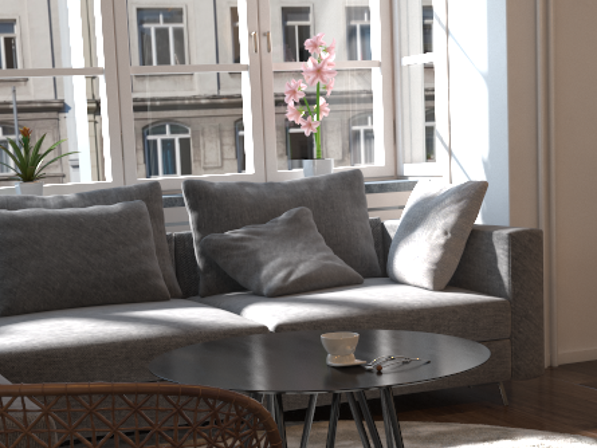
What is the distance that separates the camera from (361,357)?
291cm

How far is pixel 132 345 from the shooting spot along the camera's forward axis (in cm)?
380

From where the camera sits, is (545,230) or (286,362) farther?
(545,230)

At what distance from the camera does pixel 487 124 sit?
5175 mm

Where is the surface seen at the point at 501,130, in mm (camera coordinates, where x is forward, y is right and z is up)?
(5088, 845, 384)

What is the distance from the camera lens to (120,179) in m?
5.33

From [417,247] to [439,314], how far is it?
0.40 meters

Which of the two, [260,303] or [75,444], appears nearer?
[75,444]

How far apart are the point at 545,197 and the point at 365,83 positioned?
4993cm

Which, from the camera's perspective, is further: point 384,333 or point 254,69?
point 254,69

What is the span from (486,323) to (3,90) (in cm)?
5523

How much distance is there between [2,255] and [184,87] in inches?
2016

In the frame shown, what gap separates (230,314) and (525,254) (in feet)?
3.67

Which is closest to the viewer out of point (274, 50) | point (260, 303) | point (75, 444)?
point (75, 444)

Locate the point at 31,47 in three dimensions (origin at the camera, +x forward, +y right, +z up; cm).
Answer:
(5711, -1279, 841)

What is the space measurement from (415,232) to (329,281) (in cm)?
39

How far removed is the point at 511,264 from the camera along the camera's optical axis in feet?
14.4

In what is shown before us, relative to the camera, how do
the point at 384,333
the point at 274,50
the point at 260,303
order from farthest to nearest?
1. the point at 274,50
2. the point at 260,303
3. the point at 384,333

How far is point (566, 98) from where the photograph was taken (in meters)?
5.15

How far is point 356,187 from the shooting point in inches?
202

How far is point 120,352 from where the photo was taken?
3.78 metres

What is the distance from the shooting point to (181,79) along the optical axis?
54943 mm

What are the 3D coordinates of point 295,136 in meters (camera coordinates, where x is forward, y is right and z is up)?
(54.76, -0.15, 3.96)
